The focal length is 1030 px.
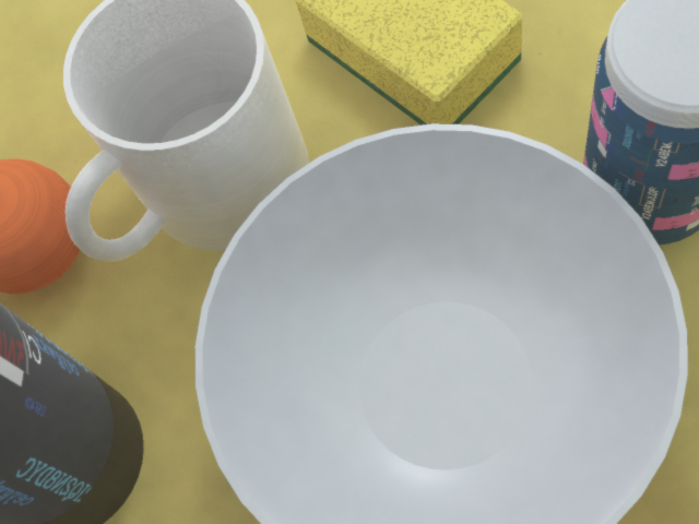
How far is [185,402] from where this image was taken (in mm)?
484

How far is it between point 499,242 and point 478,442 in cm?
9.2

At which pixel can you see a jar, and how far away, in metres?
(676,106), 0.369 metres

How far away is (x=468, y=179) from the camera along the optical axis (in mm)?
463

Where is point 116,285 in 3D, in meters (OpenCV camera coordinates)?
(-0.115, 0.012, 0.513)

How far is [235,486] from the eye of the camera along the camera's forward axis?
395 mm

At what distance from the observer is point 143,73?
494 millimetres

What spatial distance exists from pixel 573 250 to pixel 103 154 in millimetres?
207

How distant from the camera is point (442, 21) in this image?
0.498 meters

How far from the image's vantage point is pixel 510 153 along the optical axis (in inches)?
17.46

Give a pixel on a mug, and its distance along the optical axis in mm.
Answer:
[174,96], 522 mm

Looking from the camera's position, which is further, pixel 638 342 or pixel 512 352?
pixel 512 352

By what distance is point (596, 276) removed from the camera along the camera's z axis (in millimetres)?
448

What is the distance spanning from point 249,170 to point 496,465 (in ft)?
0.552

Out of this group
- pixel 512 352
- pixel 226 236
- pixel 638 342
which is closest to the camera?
pixel 638 342

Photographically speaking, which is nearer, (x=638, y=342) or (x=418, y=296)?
(x=638, y=342)

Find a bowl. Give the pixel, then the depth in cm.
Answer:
(441, 338), 47.3 cm

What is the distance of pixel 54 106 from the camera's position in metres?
0.559

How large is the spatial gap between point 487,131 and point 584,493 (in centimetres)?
15.6

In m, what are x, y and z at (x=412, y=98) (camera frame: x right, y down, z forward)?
(0.031, -0.080, 0.502)
